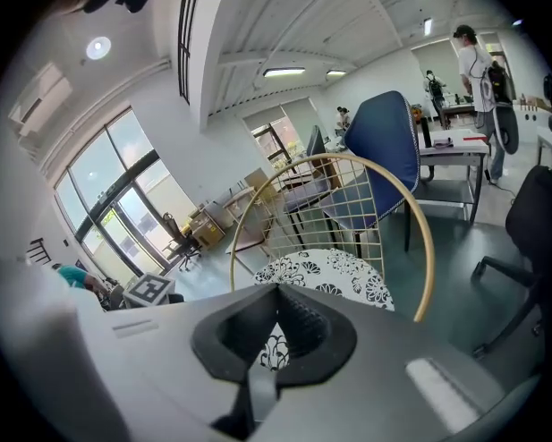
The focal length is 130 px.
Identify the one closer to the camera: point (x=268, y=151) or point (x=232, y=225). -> Point (x=232, y=225)
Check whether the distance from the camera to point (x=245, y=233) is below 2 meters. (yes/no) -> Yes
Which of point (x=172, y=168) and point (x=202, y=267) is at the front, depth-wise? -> Point (x=202, y=267)
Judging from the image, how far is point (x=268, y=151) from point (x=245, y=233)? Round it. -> Approx. 3.6 meters
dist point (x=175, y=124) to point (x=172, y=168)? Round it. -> Approx. 1.1 meters
